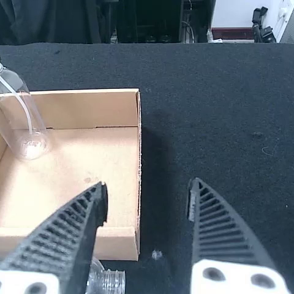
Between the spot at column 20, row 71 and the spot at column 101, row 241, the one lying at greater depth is the spot at column 20, row 71.
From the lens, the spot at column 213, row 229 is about 10.3 centimeters away.
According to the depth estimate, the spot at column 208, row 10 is 131.6 centimeters from the camera.
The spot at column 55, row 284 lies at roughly 7.3 centimeters from the camera.
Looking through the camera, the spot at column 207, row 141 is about 27.9 centimeters away.
